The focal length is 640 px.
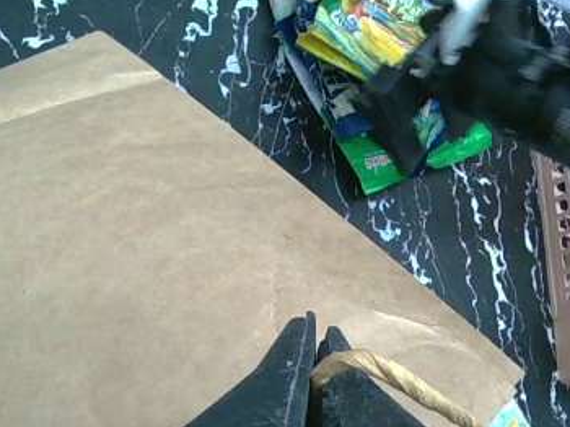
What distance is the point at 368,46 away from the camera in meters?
0.566

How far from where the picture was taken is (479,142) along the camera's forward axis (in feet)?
2.126

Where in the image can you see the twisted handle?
(404, 385)

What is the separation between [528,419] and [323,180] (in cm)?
28.8

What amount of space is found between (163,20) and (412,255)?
0.966ft

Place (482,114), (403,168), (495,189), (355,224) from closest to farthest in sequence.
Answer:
1. (482,114)
2. (403,168)
3. (355,224)
4. (495,189)

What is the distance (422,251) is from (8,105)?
1.274 ft

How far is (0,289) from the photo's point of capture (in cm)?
23.7

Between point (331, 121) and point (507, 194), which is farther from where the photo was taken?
point (507, 194)

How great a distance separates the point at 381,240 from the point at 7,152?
13.97 inches

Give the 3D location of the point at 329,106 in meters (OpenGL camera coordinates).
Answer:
(0.040, 0.093, -0.568)

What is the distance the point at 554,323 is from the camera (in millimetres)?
621

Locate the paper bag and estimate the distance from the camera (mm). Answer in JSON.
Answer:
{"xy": [59, 248], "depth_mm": 247}

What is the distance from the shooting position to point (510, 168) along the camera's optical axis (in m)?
0.681

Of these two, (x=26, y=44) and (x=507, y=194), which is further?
(x=507, y=194)

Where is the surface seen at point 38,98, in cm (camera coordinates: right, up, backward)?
(-11.2, 5.2, -30.0)

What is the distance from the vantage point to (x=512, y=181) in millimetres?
674

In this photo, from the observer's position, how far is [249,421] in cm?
8.6

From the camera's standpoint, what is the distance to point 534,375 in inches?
23.02
